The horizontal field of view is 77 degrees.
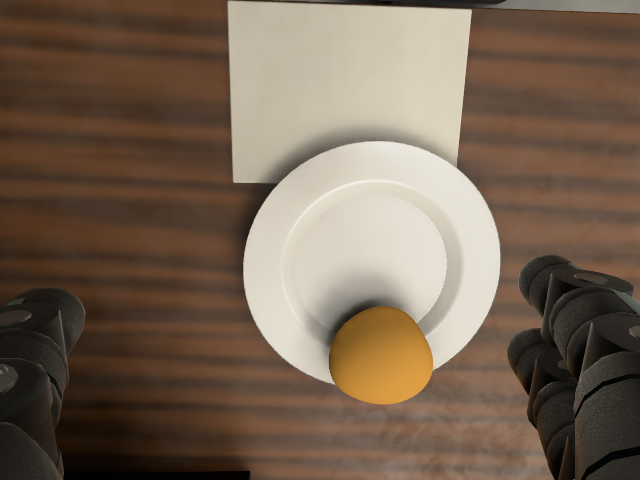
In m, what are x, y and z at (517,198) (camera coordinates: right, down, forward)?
(0.201, -0.042, 0.410)

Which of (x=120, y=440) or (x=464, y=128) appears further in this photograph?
(x=120, y=440)

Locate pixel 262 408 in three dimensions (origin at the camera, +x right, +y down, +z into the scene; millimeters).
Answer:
(-65, 190, 454)

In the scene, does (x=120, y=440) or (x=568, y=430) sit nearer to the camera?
(x=568, y=430)

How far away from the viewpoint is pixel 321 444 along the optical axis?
46.9 cm

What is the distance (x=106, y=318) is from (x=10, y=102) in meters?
0.223

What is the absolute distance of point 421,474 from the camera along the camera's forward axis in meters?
0.485

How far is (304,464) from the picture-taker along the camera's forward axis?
0.474 meters

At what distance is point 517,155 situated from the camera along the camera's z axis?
0.400 meters

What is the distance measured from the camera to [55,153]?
38.0cm

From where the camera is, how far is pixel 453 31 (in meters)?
0.367

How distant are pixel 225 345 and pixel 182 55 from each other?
291 millimetres

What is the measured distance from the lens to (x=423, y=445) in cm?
47.5

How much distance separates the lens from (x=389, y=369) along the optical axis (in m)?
0.373

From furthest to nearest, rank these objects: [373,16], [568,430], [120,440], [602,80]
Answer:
1. [120,440]
2. [602,80]
3. [373,16]
4. [568,430]

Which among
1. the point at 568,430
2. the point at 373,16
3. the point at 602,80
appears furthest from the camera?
the point at 602,80

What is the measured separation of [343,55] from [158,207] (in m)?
0.228

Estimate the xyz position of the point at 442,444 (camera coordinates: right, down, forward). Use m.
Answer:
(0.145, 0.242, 0.476)

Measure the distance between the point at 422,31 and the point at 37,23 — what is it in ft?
1.123

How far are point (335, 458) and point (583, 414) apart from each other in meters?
0.463

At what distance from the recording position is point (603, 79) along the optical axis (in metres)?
0.386

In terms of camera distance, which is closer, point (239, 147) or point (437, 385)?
point (239, 147)

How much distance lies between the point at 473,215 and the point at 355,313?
0.511 feet
